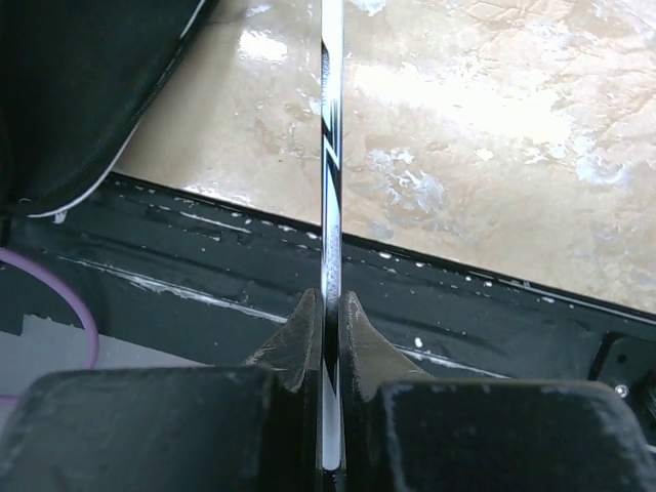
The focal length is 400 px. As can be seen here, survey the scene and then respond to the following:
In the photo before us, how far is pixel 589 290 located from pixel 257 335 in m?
0.227

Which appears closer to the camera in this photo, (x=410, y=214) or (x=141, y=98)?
(x=141, y=98)

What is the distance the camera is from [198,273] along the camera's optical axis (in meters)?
0.273

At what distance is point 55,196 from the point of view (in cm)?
21.7

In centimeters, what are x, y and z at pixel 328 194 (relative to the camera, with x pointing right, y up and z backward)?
(-0.2, 1.8, -12.8)

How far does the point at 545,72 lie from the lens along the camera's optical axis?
0.795ft

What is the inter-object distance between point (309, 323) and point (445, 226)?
7.05 inches

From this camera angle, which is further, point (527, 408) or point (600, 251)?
point (600, 251)

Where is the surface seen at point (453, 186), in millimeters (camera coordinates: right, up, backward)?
(75, 43, -259)

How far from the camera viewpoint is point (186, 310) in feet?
0.908

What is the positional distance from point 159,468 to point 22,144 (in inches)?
10.37

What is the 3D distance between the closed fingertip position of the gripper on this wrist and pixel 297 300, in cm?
12.8

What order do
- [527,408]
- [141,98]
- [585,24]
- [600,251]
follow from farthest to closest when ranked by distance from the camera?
[600,251], [585,24], [141,98], [527,408]

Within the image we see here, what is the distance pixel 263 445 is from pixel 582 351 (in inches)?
11.71

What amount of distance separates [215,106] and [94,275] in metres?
0.142

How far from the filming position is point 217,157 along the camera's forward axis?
26.1 centimetres

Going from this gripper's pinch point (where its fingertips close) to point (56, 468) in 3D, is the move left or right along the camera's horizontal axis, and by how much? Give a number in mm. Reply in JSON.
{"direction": "left", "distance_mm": 19}

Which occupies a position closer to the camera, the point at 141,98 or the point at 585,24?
the point at 141,98

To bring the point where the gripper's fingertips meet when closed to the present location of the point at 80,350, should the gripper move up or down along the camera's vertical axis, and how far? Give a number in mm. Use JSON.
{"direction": "down", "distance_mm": 52}

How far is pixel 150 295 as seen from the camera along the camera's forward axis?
276 mm

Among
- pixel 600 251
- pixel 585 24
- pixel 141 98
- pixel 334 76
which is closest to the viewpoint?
pixel 334 76

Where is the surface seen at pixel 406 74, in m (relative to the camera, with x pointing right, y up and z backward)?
(0.043, 0.109, -0.246)

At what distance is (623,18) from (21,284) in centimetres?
42.3

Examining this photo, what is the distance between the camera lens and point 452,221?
0.865 feet

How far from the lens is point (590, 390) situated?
33mm

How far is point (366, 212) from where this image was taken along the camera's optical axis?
265 millimetres

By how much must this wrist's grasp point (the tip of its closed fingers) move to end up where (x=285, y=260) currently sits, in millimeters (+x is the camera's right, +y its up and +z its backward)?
(-32, 12, -121)
